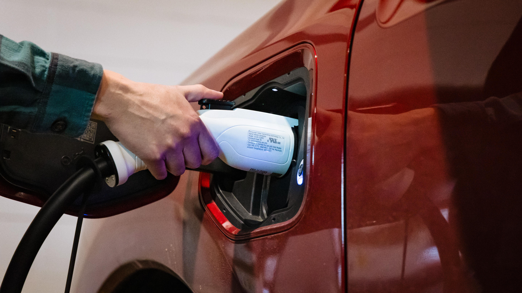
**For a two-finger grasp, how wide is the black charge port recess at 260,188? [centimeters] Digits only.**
13.5

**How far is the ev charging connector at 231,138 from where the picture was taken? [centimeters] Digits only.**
50.5

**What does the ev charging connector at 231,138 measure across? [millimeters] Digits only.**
73

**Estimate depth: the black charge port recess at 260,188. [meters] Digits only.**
0.550

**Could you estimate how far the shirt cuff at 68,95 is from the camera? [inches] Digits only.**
17.4

